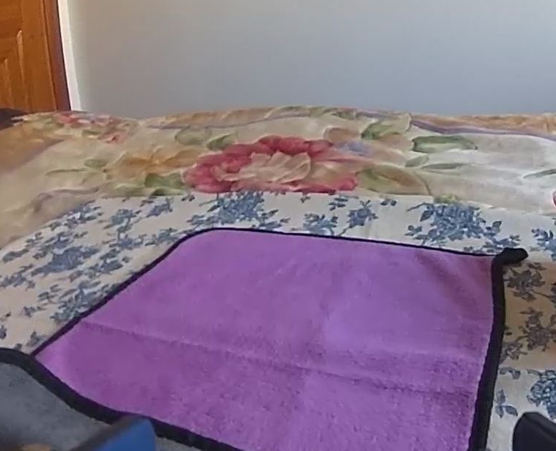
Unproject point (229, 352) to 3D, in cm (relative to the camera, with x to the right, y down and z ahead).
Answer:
(-3.1, 7.8, 33.0)

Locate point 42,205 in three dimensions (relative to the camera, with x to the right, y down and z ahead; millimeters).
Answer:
(-329, -34, 710)

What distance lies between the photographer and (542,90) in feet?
4.875

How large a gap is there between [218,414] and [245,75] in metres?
1.646

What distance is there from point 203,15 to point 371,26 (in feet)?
1.886

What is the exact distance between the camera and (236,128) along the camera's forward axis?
0.950 meters

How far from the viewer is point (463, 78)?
1.565 m

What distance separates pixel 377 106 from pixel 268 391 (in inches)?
59.59

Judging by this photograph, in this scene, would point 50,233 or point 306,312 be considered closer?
point 306,312

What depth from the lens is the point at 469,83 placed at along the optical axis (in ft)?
5.133

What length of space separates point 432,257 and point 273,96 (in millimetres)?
1456

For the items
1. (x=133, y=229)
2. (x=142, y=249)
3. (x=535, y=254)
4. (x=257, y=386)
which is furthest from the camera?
(x=133, y=229)

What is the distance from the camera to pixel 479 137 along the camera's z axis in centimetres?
81.0

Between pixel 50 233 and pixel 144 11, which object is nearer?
pixel 50 233

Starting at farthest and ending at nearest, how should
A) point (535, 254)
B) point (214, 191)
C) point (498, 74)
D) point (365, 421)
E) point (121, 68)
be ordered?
1. point (121, 68)
2. point (498, 74)
3. point (214, 191)
4. point (535, 254)
5. point (365, 421)

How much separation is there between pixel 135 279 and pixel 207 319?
0.330 ft

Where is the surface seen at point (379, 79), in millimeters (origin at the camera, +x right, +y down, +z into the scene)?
(311, -466, 1658)

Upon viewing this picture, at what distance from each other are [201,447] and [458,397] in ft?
0.453

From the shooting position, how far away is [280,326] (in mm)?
355

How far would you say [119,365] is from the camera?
325 mm

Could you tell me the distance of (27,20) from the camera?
1753 millimetres

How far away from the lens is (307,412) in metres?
0.274

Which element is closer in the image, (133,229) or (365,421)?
(365,421)
